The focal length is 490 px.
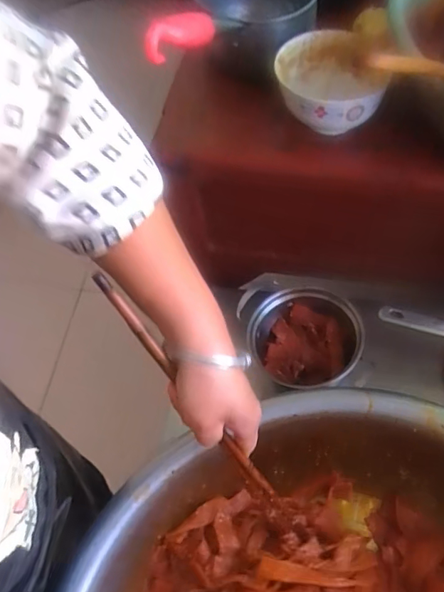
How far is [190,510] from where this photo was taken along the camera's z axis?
553 mm

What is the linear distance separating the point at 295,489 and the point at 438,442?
0.705ft

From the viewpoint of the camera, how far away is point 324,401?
0.517 m

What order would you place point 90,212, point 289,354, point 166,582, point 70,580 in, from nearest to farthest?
point 90,212 → point 70,580 → point 166,582 → point 289,354

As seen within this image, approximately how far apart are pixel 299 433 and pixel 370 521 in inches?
6.78

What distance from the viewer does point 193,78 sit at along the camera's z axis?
0.768 meters

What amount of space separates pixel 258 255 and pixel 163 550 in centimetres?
44.9

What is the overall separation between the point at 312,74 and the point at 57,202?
1.459 ft

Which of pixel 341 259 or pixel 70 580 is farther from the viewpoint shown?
pixel 341 259

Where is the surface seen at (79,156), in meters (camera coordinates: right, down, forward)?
(-0.087, -0.083, 0.360)

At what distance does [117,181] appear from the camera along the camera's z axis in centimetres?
37.5

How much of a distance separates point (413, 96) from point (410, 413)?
336 mm

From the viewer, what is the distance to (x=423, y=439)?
49.1cm

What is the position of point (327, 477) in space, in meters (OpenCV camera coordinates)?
(0.140, 0.240, 0.597)

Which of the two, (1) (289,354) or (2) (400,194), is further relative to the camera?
(1) (289,354)

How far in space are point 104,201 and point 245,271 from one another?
1.520ft

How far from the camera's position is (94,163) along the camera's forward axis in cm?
36.7

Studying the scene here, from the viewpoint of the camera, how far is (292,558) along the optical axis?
19.12 inches

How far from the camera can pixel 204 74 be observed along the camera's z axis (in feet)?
2.446

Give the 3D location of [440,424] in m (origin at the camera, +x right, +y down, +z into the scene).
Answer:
(0.236, 0.138, 0.479)

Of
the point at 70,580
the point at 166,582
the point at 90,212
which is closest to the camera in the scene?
the point at 90,212

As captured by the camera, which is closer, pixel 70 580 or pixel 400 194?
pixel 70 580

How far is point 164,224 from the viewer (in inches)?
15.70
